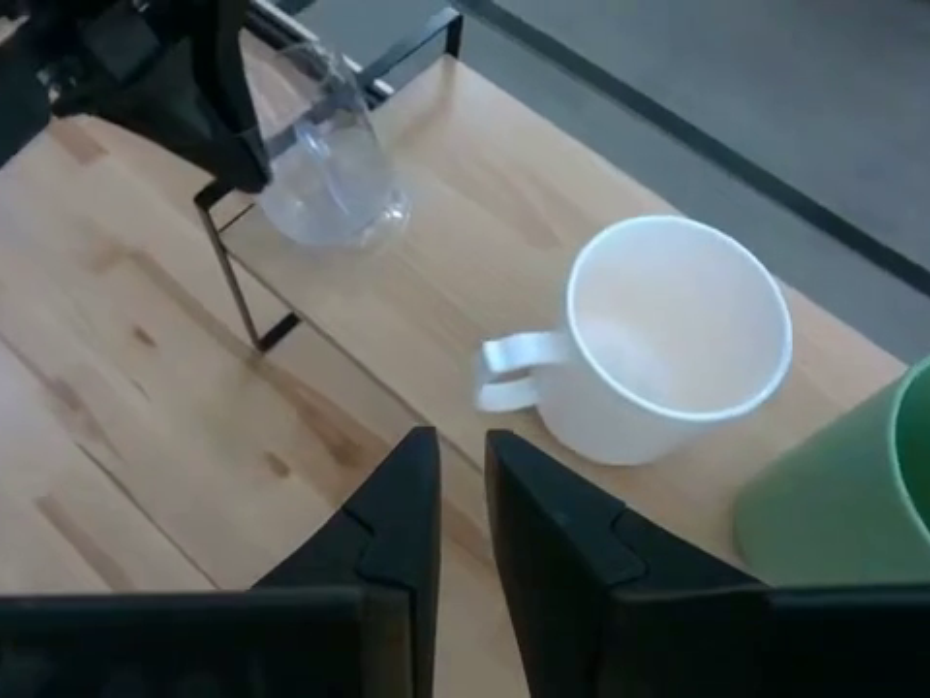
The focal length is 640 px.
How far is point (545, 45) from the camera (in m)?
1.807
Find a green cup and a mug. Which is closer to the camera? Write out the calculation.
Green cup: pixel (886, 466), depth ≈ 18.2 cm
Mug: pixel (675, 340), depth ≈ 27.5 cm
Compare the depths: 18.2 < 27.5
Closer: green cup
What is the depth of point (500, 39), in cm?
181.3
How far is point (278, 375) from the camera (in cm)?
47.2
